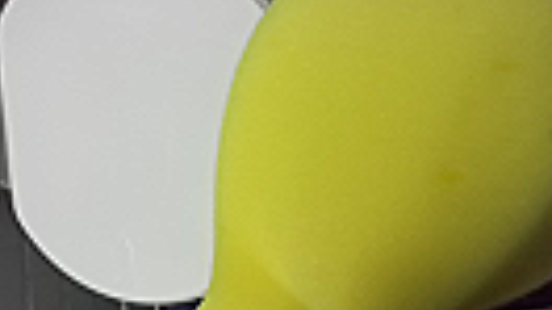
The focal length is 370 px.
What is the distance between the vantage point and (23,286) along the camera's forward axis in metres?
0.829

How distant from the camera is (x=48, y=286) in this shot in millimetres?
872

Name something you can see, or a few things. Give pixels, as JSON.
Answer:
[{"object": "lid", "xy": [115, 119]}, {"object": "sponge", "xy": [416, 161]}]

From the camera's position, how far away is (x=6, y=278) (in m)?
0.801

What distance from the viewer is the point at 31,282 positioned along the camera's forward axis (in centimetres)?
84.3

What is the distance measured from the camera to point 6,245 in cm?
79.6
